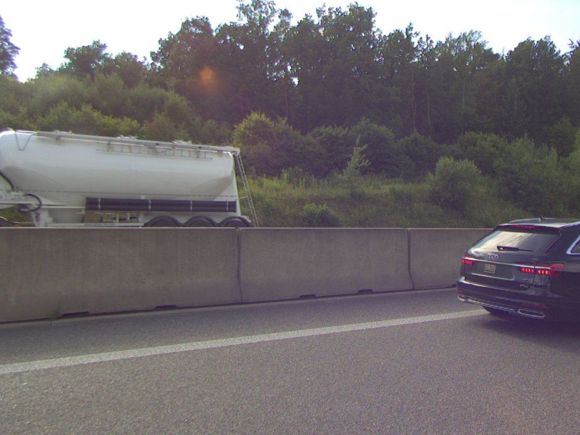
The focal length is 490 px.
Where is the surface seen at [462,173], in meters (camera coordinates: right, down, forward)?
(14.17, -3.48, 39.20)

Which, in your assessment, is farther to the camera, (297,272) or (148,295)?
(297,272)

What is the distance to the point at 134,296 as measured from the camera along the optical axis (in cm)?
743

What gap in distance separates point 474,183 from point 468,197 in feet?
4.61

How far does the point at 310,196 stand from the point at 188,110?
33580 millimetres

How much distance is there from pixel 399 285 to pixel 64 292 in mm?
5642

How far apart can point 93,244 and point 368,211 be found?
28.8m

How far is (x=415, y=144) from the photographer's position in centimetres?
4922

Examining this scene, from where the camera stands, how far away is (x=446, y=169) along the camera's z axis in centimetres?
3859

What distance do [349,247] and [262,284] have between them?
1.82 meters

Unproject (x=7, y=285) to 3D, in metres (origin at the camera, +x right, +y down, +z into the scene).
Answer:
(-3.65, 0.85, 6.91)

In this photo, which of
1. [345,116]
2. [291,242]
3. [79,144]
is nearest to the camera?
[291,242]

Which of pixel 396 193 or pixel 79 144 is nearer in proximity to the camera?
pixel 79 144

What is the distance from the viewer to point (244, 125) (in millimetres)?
45593

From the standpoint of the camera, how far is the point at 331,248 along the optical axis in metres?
8.92

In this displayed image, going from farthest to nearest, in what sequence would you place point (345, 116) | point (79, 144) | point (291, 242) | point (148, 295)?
point (345, 116) > point (79, 144) > point (291, 242) > point (148, 295)

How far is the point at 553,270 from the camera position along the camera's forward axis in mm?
5501

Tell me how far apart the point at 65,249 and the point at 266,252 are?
2.94m

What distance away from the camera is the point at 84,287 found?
7208mm

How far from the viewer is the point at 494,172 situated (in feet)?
170

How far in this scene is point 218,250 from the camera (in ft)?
26.3

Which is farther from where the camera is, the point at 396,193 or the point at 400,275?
the point at 396,193

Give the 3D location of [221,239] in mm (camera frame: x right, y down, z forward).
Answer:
(-1079, 339, 8091)
